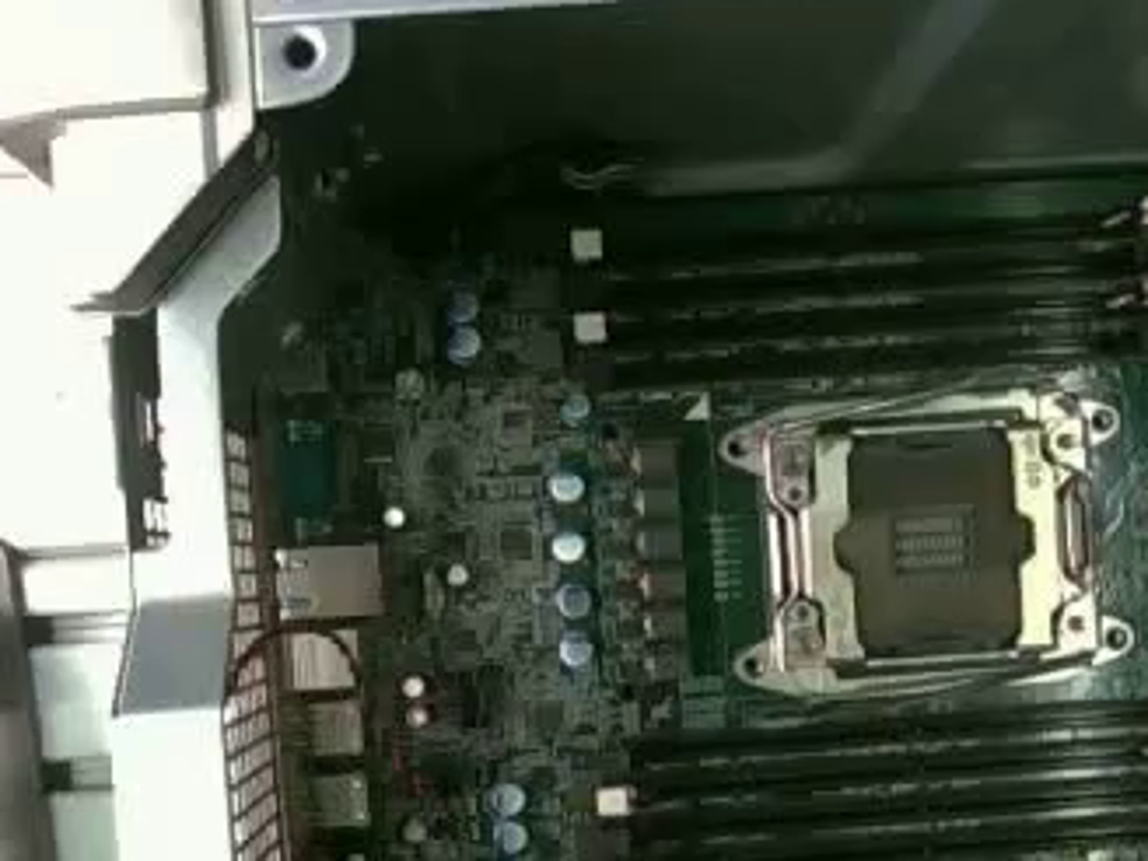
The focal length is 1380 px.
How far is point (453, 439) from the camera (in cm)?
35.6
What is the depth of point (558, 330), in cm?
35.4
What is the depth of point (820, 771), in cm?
35.7
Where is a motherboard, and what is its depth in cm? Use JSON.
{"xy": [897, 624], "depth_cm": 35.5}
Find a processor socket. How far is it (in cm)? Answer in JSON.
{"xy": [929, 516], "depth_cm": 35.4}
